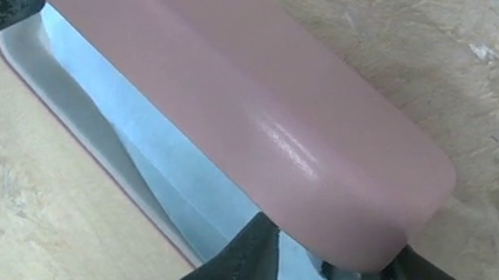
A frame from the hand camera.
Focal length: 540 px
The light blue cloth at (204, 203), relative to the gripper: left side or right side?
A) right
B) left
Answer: B
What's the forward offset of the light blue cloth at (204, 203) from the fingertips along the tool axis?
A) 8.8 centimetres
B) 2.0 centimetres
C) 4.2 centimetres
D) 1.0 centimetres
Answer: B
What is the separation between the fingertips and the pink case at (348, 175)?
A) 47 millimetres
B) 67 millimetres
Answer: A
